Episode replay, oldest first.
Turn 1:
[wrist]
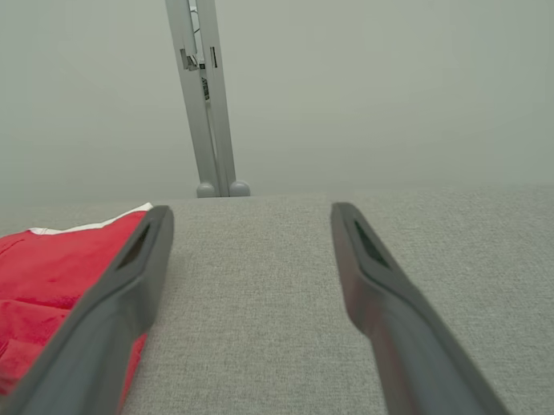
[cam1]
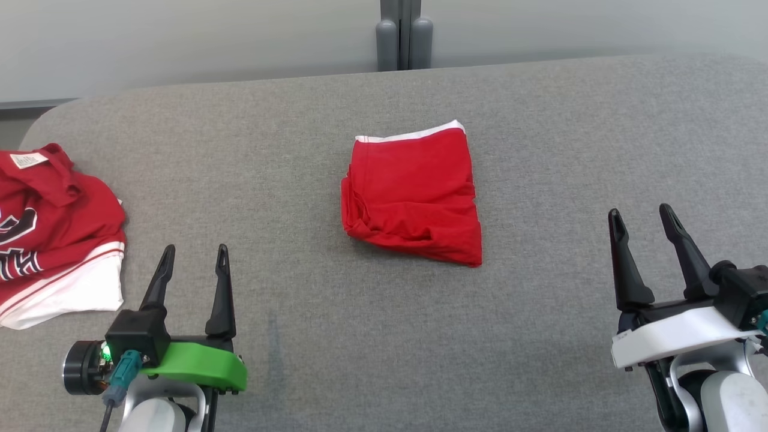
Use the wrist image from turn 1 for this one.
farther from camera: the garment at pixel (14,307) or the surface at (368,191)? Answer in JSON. {"value": "surface at (368,191)"}
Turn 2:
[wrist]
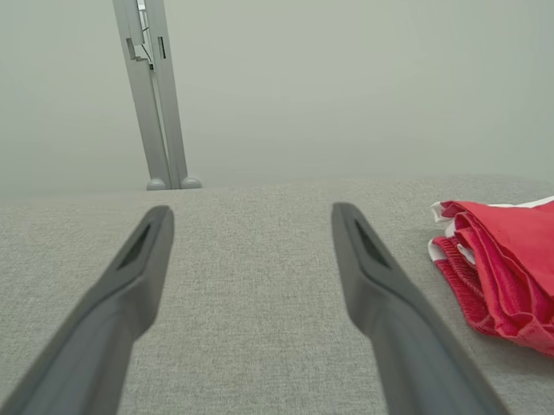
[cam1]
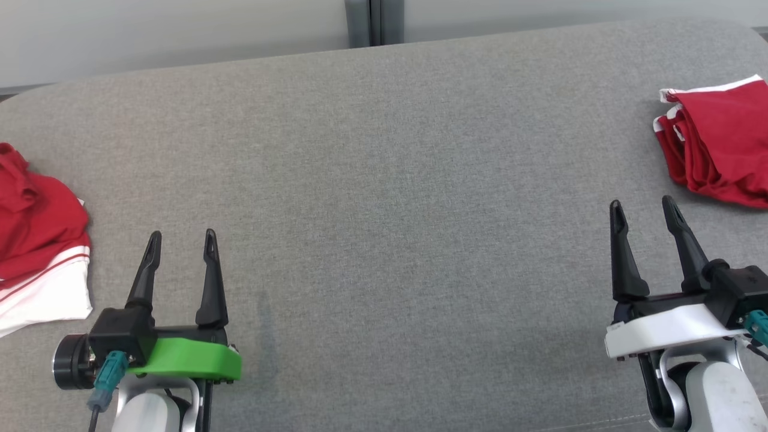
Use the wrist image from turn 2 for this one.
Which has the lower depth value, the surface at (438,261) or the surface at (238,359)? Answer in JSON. {"value": "surface at (238,359)"}
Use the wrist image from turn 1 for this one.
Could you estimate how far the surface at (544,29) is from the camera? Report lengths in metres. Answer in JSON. {"value_m": 0.620}
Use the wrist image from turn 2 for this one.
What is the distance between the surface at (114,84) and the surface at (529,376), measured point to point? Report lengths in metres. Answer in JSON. {"value_m": 0.665}
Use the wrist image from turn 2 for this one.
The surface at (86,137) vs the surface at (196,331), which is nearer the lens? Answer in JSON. {"value": "surface at (196,331)"}
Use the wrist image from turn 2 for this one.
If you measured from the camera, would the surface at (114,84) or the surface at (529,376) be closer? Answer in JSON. {"value": "surface at (529,376)"}
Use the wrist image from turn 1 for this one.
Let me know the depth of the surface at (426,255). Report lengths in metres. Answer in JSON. {"value_m": 0.364}
